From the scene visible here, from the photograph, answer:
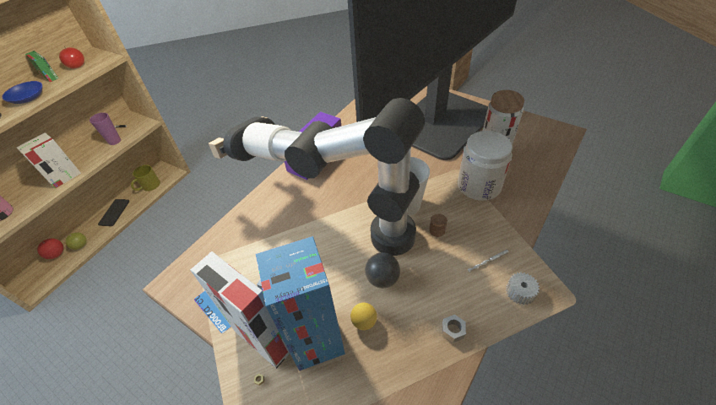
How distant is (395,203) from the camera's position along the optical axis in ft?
1.859

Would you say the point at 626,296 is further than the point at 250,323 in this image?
Yes

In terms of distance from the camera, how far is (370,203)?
1.962ft

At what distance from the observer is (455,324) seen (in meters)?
0.581

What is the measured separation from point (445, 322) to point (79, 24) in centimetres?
160.3

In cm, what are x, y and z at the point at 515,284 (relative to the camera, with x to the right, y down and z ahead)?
(24.2, 12.7, 59.5)

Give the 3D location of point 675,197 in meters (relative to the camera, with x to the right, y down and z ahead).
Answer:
(1.280, -0.019, 1.558)

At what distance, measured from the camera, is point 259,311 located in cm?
44.9

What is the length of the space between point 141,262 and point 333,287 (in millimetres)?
1181

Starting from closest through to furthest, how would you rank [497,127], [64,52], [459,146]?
[497,127], [459,146], [64,52]

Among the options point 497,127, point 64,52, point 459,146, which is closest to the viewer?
point 497,127

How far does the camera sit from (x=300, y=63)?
8.002 ft

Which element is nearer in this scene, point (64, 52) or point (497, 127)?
point (497, 127)

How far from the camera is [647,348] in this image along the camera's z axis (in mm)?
1180

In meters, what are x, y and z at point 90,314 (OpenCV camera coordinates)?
(-0.944, 0.395, 1.367)

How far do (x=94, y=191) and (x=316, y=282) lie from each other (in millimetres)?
1632

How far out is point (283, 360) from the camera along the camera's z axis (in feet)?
1.838

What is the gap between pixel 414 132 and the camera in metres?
0.498

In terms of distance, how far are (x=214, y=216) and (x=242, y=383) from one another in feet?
3.923

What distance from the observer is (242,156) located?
2.171ft

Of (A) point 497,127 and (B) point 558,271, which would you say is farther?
(B) point 558,271

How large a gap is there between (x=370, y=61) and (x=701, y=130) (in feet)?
4.847

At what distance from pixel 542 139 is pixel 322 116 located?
0.484 meters
